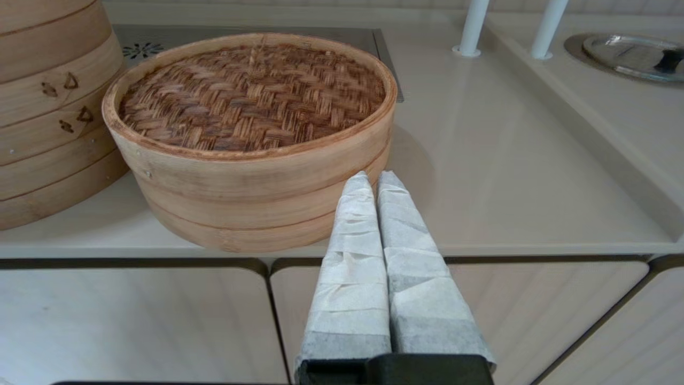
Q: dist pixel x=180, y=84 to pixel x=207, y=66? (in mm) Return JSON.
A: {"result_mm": 44}
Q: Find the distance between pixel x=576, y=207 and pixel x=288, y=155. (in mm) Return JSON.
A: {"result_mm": 327}
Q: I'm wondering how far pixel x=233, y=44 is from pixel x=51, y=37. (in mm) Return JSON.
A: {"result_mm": 178}
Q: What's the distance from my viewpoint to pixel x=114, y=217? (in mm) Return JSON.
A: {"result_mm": 343}
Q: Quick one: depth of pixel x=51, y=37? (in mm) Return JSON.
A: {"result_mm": 295}
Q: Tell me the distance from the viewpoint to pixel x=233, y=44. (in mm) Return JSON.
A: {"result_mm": 421}
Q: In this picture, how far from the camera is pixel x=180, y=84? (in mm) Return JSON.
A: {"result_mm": 335}
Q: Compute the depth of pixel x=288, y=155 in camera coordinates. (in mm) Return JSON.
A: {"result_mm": 249}
